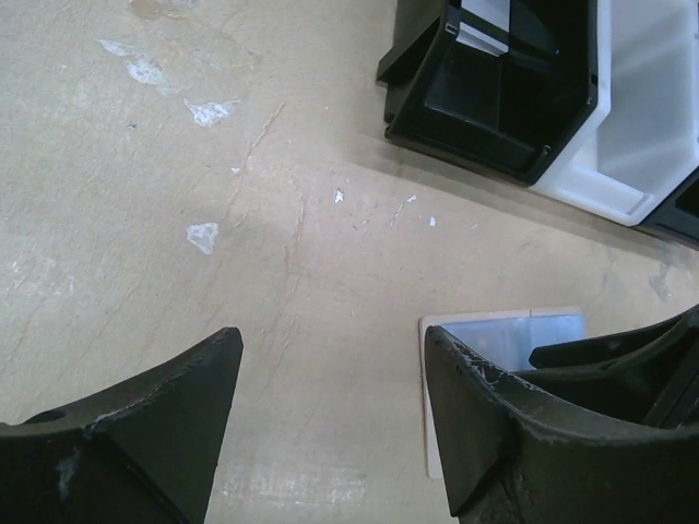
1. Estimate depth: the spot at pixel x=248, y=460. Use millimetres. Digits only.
224
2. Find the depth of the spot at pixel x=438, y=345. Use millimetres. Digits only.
125
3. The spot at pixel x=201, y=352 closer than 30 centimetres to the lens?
yes
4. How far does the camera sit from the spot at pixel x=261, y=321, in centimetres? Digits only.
23.5
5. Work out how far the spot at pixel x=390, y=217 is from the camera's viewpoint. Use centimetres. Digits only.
28.0
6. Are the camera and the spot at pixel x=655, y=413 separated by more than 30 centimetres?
no
